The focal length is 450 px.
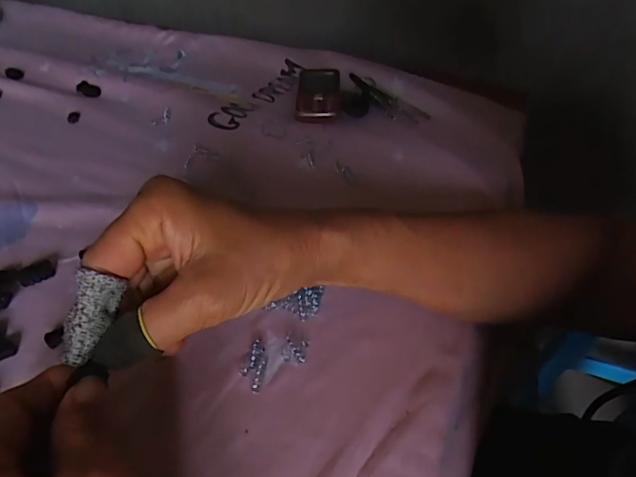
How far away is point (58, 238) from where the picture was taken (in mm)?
349

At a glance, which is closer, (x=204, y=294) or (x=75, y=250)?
(x=204, y=294)

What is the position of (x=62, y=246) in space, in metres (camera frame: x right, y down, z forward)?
(-0.194, 0.006, 0.342)

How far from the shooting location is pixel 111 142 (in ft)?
1.466

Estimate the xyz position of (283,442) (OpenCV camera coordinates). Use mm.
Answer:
(-18, 107, 238)

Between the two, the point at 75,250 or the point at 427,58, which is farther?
the point at 427,58

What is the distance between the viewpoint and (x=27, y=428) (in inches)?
6.76

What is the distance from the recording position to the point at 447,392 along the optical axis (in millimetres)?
262

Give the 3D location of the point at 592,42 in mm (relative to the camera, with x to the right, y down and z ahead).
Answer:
(362, -259, 600)

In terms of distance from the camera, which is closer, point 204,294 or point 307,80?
point 204,294

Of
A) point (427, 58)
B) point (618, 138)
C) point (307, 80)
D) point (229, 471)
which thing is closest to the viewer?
point (229, 471)

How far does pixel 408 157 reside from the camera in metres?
0.453

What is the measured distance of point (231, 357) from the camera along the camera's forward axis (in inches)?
10.89

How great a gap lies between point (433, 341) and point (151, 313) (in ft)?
0.577

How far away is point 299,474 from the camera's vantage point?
22.7cm

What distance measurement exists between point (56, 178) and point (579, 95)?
0.661 meters

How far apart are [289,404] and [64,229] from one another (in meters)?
0.233

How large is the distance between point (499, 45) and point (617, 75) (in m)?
0.457

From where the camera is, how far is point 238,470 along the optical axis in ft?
0.744

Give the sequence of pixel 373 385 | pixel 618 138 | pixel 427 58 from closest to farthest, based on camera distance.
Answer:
1. pixel 373 385
2. pixel 618 138
3. pixel 427 58

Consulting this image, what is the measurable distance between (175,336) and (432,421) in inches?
5.65

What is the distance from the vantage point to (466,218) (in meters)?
0.281

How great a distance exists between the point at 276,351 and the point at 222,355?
33 mm
